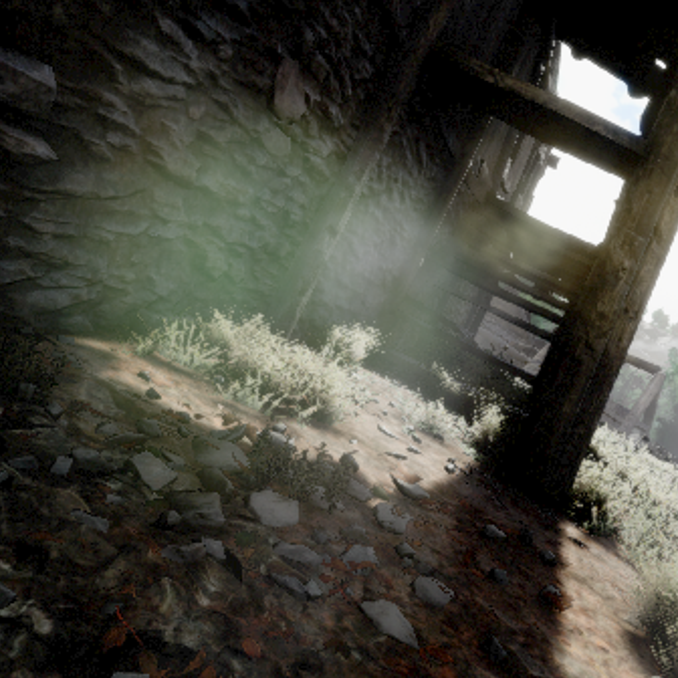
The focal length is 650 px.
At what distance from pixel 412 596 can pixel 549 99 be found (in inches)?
143

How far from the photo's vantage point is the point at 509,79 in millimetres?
4458

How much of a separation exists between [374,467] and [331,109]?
2.15 meters

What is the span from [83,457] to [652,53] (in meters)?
8.67

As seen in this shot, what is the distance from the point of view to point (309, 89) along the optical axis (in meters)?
3.53

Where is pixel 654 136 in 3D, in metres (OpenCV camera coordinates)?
(2.18, -1.40, 4.01)

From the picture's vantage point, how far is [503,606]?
89.9 inches

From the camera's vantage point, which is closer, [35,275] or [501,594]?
[501,594]

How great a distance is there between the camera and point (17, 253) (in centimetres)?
252

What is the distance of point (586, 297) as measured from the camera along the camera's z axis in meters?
4.12

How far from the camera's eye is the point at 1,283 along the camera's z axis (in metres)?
2.54

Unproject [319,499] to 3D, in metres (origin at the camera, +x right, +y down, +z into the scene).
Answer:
(-0.04, 0.53, 2.39)

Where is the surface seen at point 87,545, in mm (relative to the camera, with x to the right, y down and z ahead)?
(-527, 432, 1629)

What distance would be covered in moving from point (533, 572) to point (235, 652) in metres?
1.64

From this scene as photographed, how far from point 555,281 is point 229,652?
695 centimetres

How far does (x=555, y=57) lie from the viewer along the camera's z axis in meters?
9.82

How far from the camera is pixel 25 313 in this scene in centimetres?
272

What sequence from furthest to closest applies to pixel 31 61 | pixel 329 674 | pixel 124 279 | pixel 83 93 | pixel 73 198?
1. pixel 124 279
2. pixel 73 198
3. pixel 83 93
4. pixel 31 61
5. pixel 329 674

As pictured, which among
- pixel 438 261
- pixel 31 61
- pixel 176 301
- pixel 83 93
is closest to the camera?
pixel 31 61

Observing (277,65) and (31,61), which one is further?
(277,65)

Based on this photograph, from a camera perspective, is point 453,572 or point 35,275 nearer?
point 453,572

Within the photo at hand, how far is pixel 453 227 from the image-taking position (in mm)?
8097

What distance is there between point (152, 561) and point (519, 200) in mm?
11844
